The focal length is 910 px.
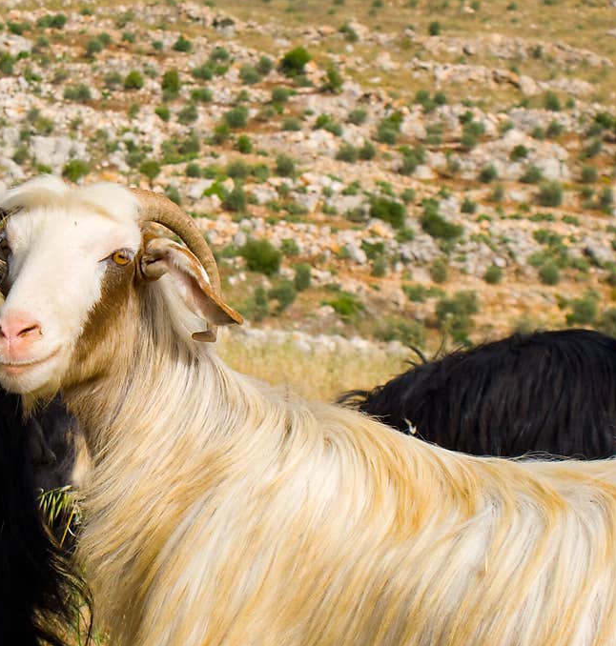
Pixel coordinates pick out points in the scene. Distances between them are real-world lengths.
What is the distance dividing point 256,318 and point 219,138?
40.1 ft

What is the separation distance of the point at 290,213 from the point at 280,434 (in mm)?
20660

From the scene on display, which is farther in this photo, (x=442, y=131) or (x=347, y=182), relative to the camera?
(x=442, y=131)

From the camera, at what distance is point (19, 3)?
39080 mm

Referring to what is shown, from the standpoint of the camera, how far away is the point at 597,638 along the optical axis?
93.4 inches

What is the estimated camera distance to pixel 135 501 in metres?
3.05

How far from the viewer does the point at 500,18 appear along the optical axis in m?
45.6

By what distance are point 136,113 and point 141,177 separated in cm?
578

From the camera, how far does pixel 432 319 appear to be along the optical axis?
19.5m

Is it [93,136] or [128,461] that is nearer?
[128,461]

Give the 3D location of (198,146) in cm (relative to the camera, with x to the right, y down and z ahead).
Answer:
(-324, -523, 2711)

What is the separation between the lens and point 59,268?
9.49 ft

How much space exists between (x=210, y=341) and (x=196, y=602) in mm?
874

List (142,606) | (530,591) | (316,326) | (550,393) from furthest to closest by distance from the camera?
1. (316,326)
2. (550,393)
3. (142,606)
4. (530,591)

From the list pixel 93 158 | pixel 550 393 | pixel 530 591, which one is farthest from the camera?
pixel 93 158

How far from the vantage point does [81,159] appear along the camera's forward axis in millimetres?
24836

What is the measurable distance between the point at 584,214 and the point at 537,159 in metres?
3.76

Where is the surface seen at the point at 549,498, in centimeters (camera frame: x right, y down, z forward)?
(73, 53, 275)

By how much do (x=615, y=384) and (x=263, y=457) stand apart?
2739 millimetres

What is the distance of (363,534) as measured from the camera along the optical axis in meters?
2.81

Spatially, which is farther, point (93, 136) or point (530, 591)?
point (93, 136)

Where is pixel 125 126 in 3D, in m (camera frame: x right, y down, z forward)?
(-5.55, -5.97, 27.75)

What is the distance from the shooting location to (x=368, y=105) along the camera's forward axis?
3279cm
